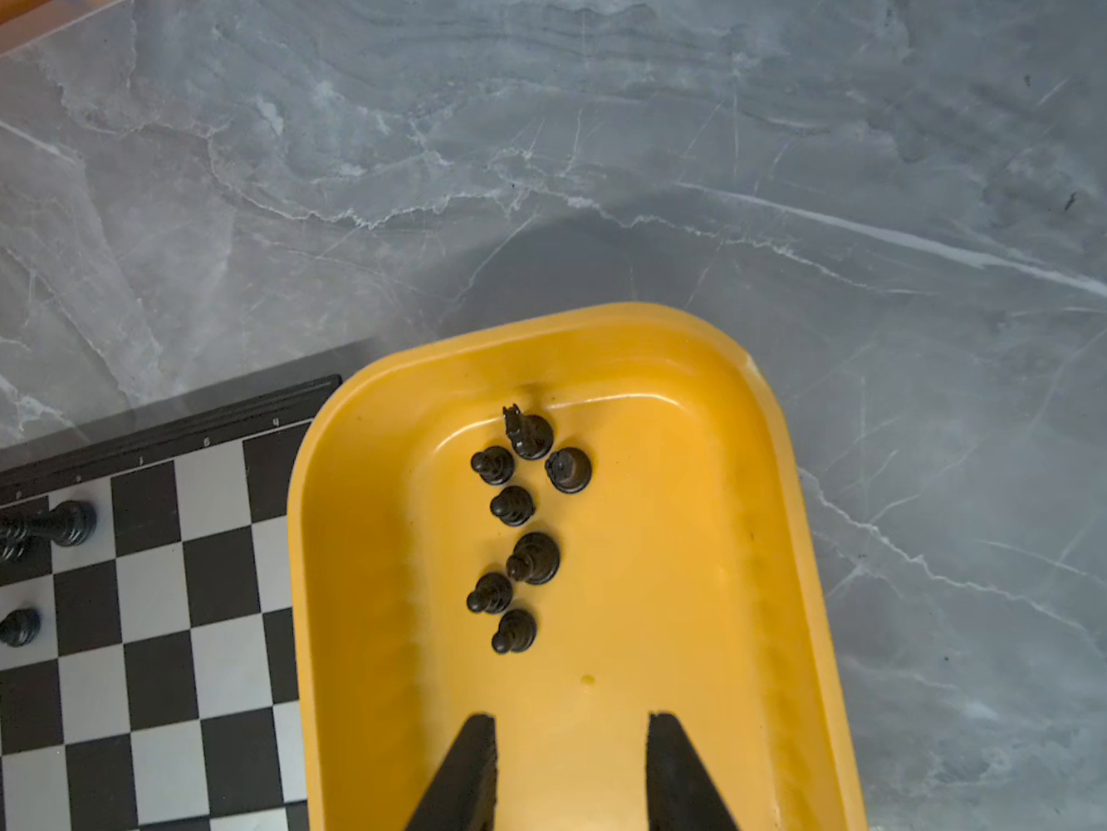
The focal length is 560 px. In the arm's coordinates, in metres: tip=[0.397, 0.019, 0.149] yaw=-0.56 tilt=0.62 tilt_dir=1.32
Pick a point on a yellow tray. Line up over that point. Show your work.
Yellow tray: pixel (678, 613)
Going straight down, the gripper lands at: (632, 599)
Gap right in the image ≈ 0.018 m
Gap up in the image ≈ -0.005 m
Image right, in the arm's axes = (cos(yaw), sin(yaw)) = (cos(-0.56), sin(-0.56)) = (0.847, -0.531)
Image up, in the arm's axes = (-sin(yaw), cos(yaw)) = (0.531, 0.847)
Move = gap right * image right + gap up * image up = 0.018 * (0.847, -0.531) + (-0.005) * (0.531, 0.847) = (0.013, -0.014) m
New position = tip + move = (0.397, 0.019) + (0.013, -0.014) = (0.410, 0.005) m
Length of the move = sqrt(0.013^2 + (-0.014)^2) = 0.019 m
Already lined up (within 0.02 m)? 0.019 < 0.02, so yes
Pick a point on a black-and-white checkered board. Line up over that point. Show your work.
Black-and-white checkered board: pixel (69, 786)
Going straight down, the gripper lands at: (632, 599)
Gap right in the image ≈ -0.248 m
Gap up in the image ≈ -0.081 m
Image right, in the arm's axes = (cos(yaw), sin(yaw)) = (cos(-0.56), sin(-0.56)) = (0.847, -0.531)
Image up, in the arm's axes = (-sin(yaw), cos(yaw)) = (0.531, 0.847)
Move = gap right * image right + gap up * image up = -0.248 * (0.847, -0.531) + (-0.081) * (0.531, 0.847) = (-0.253, 0.063) m
New position = tip + move = (0.397, 0.019) + (-0.253, 0.063) = (0.144, 0.082) m
Length of the move = sqrt((-0.253)^2 + 0.063^2) = 0.261 m
Already lined up (within 0.02 m)? 0.261 >= 0.02, so no
